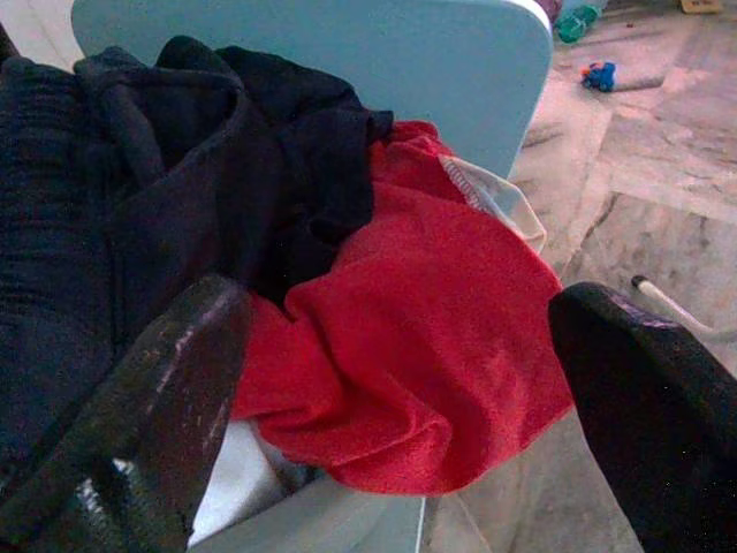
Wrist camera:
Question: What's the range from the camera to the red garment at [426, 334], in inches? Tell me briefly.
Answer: The distance from the camera to the red garment at [426, 334] is 6.4 in.

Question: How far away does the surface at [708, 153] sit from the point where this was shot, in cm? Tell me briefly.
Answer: Looking through the camera, the surface at [708, 153] is about 113.9 cm away.

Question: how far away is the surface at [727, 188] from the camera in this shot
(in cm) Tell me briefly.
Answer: Relative to the camera, the surface at [727, 188] sits at a depth of 105.8 cm.

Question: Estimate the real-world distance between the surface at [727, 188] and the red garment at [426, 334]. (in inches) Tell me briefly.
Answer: The straight-line distance between the surface at [727, 188] and the red garment at [426, 334] is 47.9 in.

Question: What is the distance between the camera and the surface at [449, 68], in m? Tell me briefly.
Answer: Seen from the camera, the surface at [449, 68] lies at a depth of 0.307 m.

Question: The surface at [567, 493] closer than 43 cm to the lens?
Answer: nope

